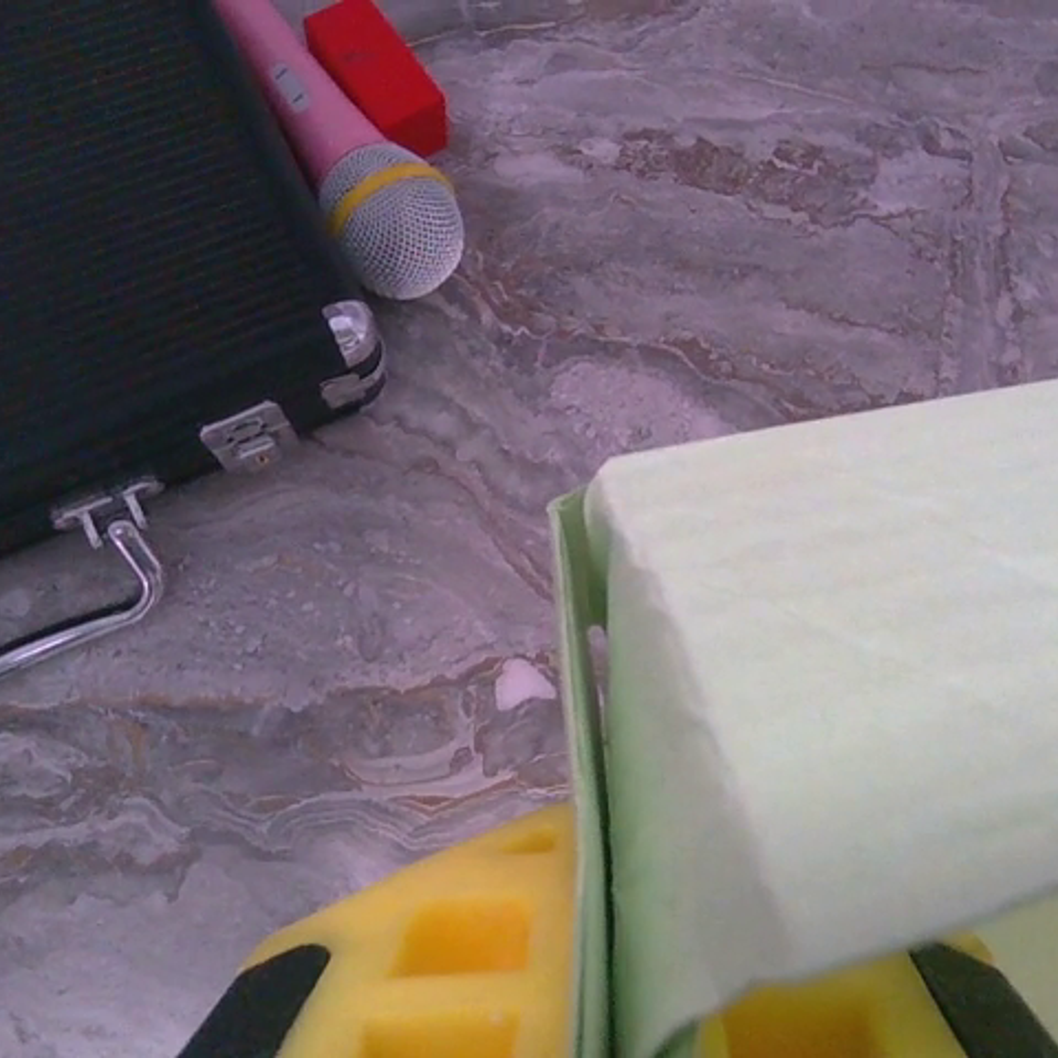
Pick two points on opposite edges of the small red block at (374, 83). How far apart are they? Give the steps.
Physical span: about 3.2 cm
Endpoints: (352, 101), (413, 52)
Span in the image = sqrt((413 - 352)^2 + (101 - 52)^2) = 78 px
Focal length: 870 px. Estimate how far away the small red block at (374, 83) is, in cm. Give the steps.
Depth = focal length * physical span / span in the image = 870 * 3.2 / 78 = 35.7 cm
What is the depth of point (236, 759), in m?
0.298
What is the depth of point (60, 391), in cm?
25.8
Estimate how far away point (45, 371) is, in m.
0.259
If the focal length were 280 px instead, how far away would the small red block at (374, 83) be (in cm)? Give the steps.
Depth = focal length * physical span / span in the image = 280 * 3.2 / 78 = 11.5 cm
